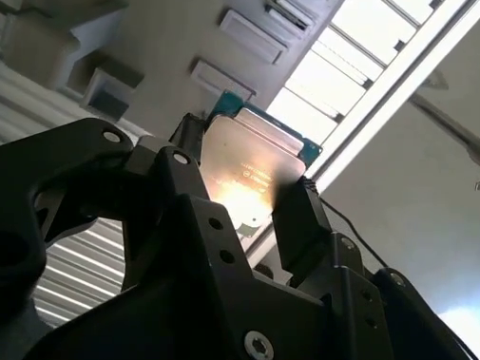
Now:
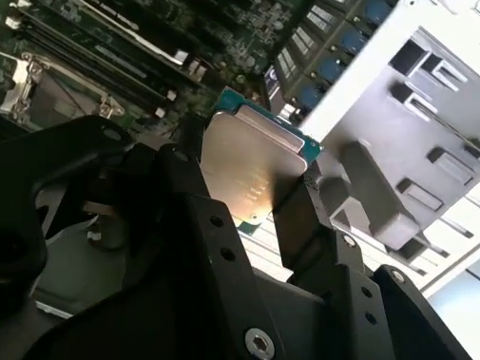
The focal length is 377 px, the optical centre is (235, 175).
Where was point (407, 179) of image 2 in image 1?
[198, 56]
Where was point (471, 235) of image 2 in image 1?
hidden
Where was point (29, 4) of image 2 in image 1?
out of view
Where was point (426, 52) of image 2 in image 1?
out of view
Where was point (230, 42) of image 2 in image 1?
out of view
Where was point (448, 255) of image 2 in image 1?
hidden
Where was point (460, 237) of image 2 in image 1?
hidden
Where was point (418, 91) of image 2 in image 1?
out of view
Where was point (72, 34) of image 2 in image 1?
out of view
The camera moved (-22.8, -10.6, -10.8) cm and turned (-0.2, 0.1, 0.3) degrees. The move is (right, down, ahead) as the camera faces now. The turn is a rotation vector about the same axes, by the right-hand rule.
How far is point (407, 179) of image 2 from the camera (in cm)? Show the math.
Match in image 1: (198, 56)
Lens distortion: small
Corrected for the turn = (198, 56) rotated by (0.2, -0.1, -0.3) degrees = (197, 55)
Parallax in x = 197 - 407 = -210 px
Pixels from centre = 197 - 235 = -38 px
Depth = (focal length * move right - pixels from centre * move ahead) / parallax = (377 * (-22.8) - (-38) * (-10.8)) / (-210) = (-8595.6 - 410.4) / (-210) = -9006 / (-210) = 42.9 cm
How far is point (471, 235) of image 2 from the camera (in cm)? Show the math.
Match in image 1: hidden, so can't triangulate
Depth ~ 48.3 cm
